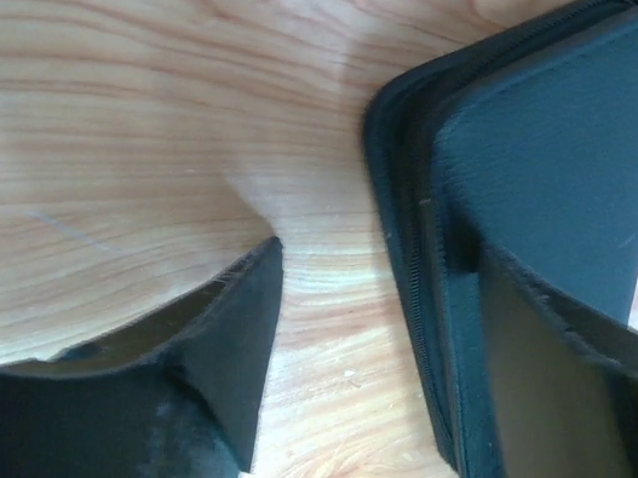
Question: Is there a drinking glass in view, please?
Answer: No, there isn't.

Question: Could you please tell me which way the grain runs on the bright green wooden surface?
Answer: The surface is light brown, not green; its grain runs roughly sideways.

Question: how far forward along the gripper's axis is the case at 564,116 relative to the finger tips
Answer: 3.5cm

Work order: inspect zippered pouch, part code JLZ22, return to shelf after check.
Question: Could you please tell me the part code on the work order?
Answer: JLZ22

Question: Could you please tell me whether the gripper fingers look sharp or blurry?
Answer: They look blurry.

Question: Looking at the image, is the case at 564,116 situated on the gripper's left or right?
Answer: Right

